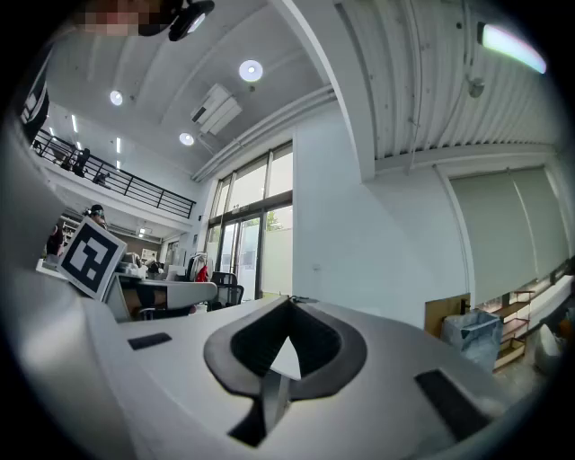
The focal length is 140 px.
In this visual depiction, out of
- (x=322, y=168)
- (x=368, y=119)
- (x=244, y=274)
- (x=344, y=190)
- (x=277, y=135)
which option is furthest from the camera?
(x=277, y=135)

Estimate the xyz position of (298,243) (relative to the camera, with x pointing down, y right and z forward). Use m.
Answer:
(0.258, 0.161, 2.091)

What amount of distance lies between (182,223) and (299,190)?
5.059 metres

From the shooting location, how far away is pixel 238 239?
11.076 ft

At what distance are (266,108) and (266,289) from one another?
15.366ft

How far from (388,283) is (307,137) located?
3.082 m

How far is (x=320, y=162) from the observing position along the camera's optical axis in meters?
2.314

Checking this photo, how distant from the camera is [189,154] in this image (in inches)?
178.69

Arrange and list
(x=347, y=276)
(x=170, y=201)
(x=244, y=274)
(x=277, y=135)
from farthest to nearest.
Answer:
(x=170, y=201) → (x=277, y=135) → (x=244, y=274) → (x=347, y=276)

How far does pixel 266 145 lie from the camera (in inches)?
144.67

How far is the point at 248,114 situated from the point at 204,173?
307.1cm

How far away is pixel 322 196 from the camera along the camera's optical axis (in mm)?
2103

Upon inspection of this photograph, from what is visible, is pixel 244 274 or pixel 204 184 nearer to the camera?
pixel 244 274

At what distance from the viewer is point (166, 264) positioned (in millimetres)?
4234

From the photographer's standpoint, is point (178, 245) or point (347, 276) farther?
point (178, 245)

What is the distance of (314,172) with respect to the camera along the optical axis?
7.601ft

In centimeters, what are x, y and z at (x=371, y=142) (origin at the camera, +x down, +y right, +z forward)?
(-89.7, 87.6, 116.1)

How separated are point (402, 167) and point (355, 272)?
1575 mm

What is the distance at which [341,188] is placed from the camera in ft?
6.424

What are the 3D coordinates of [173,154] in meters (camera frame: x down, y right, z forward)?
(-3.092, -4.824, 4.286)

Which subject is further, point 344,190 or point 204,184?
point 204,184

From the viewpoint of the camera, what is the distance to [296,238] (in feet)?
7.041

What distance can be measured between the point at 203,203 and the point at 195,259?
2.451 m
